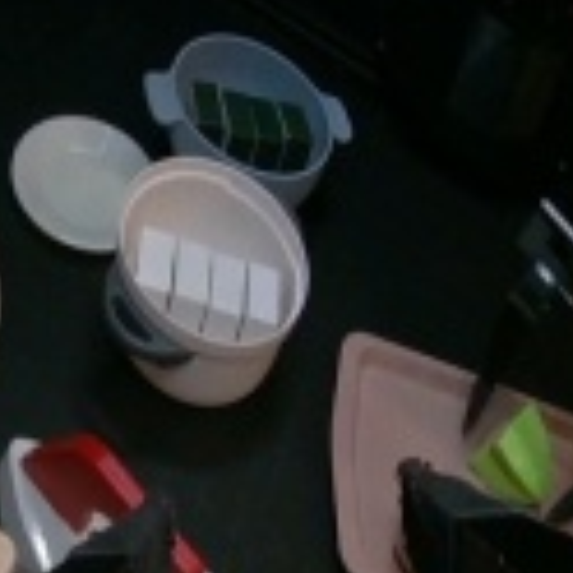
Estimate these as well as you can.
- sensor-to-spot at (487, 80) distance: 61 centimetres
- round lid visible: YES
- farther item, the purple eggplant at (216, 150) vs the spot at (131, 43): purple eggplant not visible
